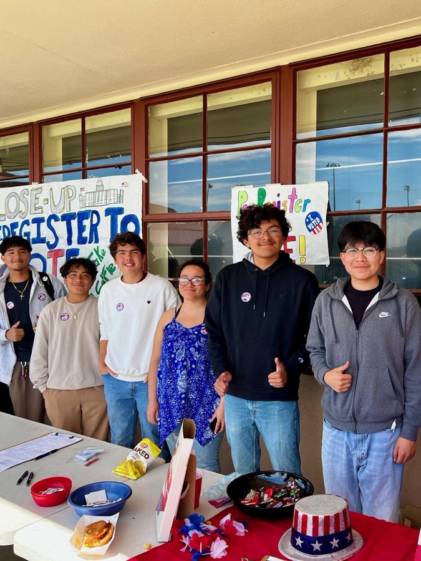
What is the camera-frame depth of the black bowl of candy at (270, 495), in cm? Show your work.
Opposite edges: (226, 492), (313, 492)
Real span across the view ≈ 27.2 cm
Apparent span = 313 - 226 = 87 px
Focal length ≈ 510 px
Depth = focal length · real span / apparent span = 510 · 27.2 / 87 = 159.4 cm
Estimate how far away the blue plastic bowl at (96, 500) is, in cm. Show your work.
Opposite edges: (67, 498), (130, 497)
Real span across the view ≈ 19.3 cm
Apparent span = √((130 - 67)² + (498 - 497)²) = 63 px
Depth = focal length · real span / apparent span = 510 · 19.3 / 63 = 156.2 cm
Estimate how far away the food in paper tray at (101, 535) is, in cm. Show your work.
Opposite edges: (84, 534), (113, 534)
Real span across the view ≈ 7.9 cm
Apparent span = 113 - 84 = 29 px
Depth = focal length · real span / apparent span = 510 · 7.9 / 29 = 138.9 cm
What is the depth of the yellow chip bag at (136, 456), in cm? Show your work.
Opposite edges: (155, 443), (123, 477)
Real span across the view ≈ 17.2 cm
Apparent span = √((155 - 123)² + (477 - 443)²) = 47 px
Depth = focal length · real span / apparent span = 510 · 17.2 / 47 = 186.6 cm
